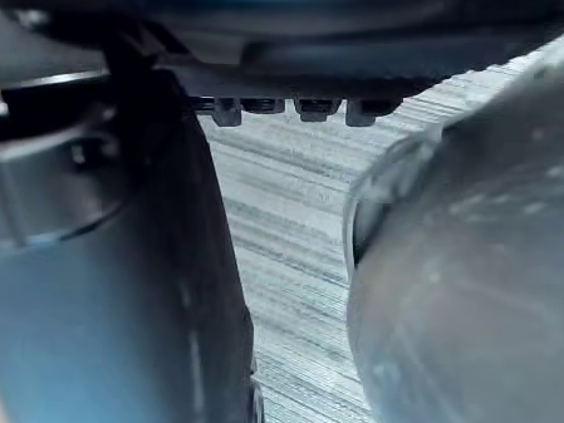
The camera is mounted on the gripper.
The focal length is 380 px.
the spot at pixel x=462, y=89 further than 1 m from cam No.
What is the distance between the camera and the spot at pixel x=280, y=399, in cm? 59.3 cm or so.
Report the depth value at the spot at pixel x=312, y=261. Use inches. Its depth is about 23.6 in.
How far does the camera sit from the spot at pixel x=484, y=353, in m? I'd estimate 0.092 m.
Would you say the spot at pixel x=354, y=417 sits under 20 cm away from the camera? No.
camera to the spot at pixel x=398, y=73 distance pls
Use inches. It's about 2.6 in away.
